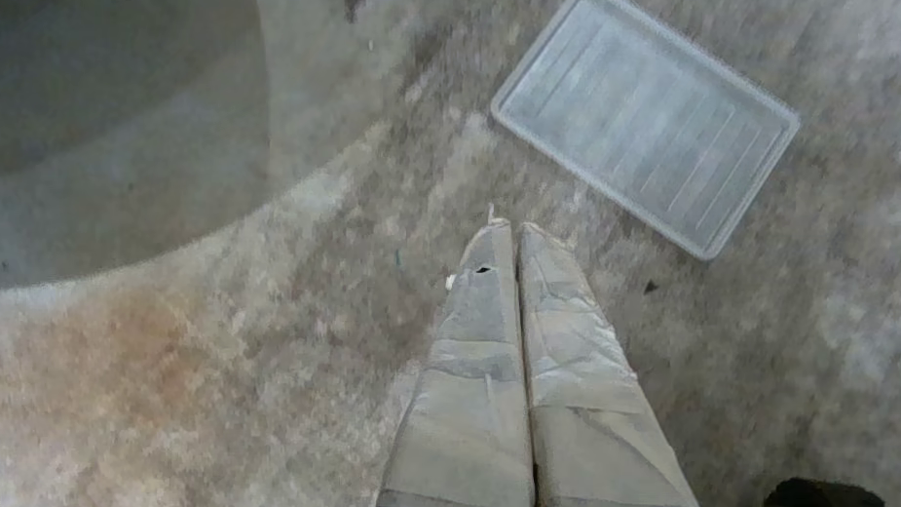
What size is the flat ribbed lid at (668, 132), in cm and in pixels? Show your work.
Actual span ≈ 27.4 cm
Endpoints: (534, 42), (758, 192)
Span in the image = √((758 − 534)² + (192 − 42)²) = 270 px
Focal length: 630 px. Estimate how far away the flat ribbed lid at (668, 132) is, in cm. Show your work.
Distance from the camera = focal length × actual span ÷ span in the image = 630 × 27.4 ÷ 270 = 63.9 cm
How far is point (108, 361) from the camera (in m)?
0.602
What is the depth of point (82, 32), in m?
0.641
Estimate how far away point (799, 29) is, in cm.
65.9
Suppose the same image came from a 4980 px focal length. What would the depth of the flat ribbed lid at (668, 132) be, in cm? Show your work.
Distance from the camera = focal length × actual span ÷ span in the image = 4980 × 27.4 ÷ 270 = 505.4 cm
